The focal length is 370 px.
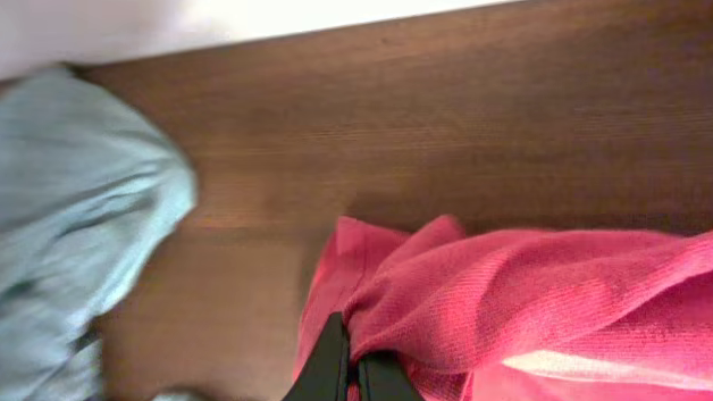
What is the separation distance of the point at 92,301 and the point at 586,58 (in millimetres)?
396

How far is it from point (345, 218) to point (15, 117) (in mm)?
320

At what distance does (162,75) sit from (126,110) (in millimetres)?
43

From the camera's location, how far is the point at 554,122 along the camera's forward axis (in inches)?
9.52

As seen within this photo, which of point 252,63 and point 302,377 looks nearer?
point 302,377

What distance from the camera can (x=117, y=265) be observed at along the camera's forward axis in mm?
282

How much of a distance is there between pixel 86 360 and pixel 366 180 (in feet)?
0.836

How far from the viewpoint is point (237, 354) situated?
272 mm

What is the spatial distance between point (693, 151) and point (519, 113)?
104mm

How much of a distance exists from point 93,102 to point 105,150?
4.8 cm

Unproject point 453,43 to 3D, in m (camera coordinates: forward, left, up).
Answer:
(0.261, -0.069, 0.112)

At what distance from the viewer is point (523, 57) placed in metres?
0.250

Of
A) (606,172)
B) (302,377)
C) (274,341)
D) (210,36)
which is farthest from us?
(210,36)

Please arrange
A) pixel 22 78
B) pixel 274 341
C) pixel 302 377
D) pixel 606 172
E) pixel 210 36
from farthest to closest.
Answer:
pixel 22 78 → pixel 210 36 → pixel 274 341 → pixel 606 172 → pixel 302 377

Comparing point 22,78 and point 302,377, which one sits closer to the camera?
point 302,377

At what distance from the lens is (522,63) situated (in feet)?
0.819

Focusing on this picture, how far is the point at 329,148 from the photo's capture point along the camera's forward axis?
0.274 metres

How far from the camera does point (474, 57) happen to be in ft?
0.845

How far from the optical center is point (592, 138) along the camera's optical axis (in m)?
0.236

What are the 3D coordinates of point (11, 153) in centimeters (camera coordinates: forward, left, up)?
(32.6, 30.6, 4.1)

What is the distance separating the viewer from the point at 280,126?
0.935ft

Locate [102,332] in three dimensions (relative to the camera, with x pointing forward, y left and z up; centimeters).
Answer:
(30.0, 20.8, -10.8)

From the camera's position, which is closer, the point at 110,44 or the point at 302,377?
the point at 302,377
